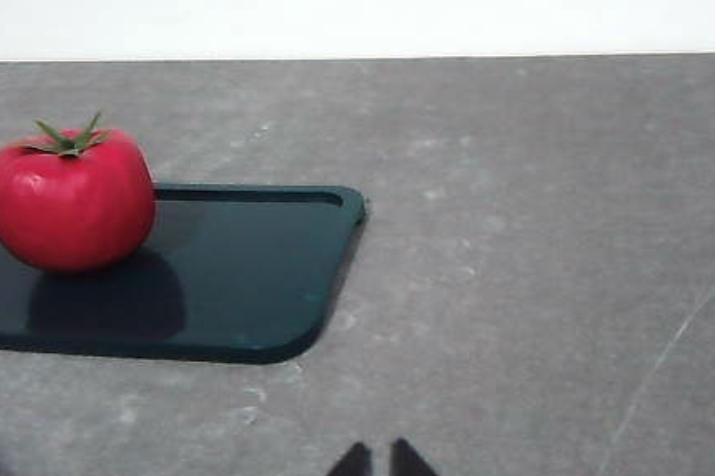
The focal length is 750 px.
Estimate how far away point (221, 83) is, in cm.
66.3
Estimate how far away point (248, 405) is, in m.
0.31
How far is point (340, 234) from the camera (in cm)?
40.9
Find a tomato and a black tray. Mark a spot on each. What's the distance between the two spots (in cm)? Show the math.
Tomato: at (70, 204), depth ≈ 35.7 cm
Black tray: at (233, 279), depth ≈ 38.2 cm
Offset across the image ≈ 8.0 cm
Depth offset = 38.2 - 35.7 = 2.5 cm
Straight-line distance = sqrt(offset across the image^2 + depth offset^2) = sqrt(8.0^2 + 2.5^2) = 8.4 cm
